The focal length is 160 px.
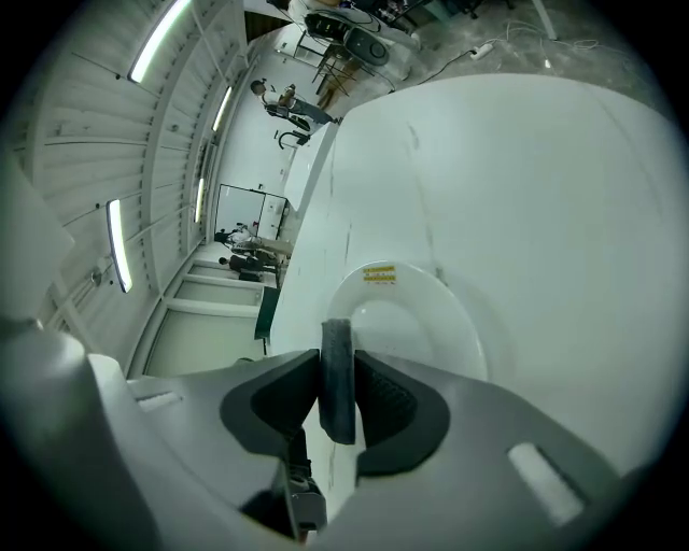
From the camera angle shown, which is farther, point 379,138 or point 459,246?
point 379,138

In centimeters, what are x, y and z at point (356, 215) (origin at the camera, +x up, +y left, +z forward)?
(6.7, -1.8, 18.8)

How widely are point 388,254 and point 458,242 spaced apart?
0.059 meters

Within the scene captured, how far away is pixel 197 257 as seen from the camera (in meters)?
4.241

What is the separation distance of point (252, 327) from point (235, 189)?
10.355 feet

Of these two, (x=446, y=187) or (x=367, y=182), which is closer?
(x=446, y=187)

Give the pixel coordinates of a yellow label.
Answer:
[380,273]

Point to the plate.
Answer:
(431,322)

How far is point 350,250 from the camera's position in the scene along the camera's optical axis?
19.0 centimetres

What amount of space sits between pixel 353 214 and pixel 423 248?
11.2 centimetres

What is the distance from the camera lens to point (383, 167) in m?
0.154

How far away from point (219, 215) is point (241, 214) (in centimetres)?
50.9

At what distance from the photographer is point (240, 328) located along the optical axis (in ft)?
11.173

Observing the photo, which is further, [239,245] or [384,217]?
[239,245]

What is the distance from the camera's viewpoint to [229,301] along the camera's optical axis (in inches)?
151.68

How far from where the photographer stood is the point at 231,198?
2.898 meters

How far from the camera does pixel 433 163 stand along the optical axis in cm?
10.2

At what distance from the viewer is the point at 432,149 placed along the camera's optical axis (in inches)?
4.05

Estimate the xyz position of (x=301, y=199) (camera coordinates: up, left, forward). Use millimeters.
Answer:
(639, 349, 1343)
